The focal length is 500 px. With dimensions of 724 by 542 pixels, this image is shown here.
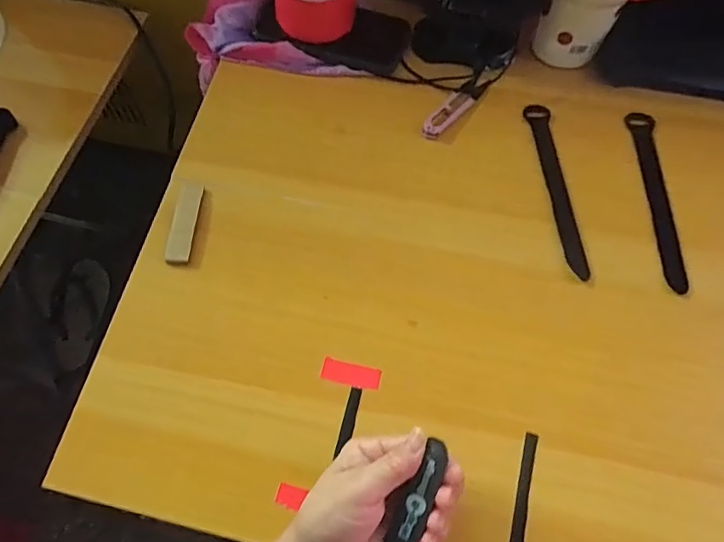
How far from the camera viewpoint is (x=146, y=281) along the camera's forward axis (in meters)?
0.432

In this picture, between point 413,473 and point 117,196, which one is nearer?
point 413,473

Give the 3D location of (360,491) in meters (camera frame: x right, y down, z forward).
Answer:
(-0.002, 0.142, 0.310)

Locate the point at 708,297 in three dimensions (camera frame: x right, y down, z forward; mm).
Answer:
(293, 24, 446)

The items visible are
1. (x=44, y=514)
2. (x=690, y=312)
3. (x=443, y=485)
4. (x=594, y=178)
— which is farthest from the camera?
(x=44, y=514)

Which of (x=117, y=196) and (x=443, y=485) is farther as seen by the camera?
(x=117, y=196)

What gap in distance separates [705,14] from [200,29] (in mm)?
541

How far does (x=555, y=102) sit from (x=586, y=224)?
0.147m

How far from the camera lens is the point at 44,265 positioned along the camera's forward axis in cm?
96.2

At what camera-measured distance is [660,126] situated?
0.534 metres

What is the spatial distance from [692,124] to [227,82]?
48.0cm

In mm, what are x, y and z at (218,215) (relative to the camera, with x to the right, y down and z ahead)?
(-142, -52, 476)

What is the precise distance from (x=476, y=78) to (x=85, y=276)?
2.996ft

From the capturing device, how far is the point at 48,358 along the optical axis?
0.993 metres

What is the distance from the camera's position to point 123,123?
1063 millimetres

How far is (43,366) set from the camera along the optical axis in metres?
0.995

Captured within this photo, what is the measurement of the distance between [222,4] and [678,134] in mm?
505

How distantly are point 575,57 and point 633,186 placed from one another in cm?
15.6

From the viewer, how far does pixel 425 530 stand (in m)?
0.314

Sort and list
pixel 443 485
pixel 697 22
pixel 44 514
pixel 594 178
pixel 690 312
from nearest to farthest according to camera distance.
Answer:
pixel 443 485, pixel 690 312, pixel 594 178, pixel 697 22, pixel 44 514

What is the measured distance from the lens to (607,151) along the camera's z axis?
0.515m

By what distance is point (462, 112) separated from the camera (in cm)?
52.9

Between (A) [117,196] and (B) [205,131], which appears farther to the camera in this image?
(A) [117,196]
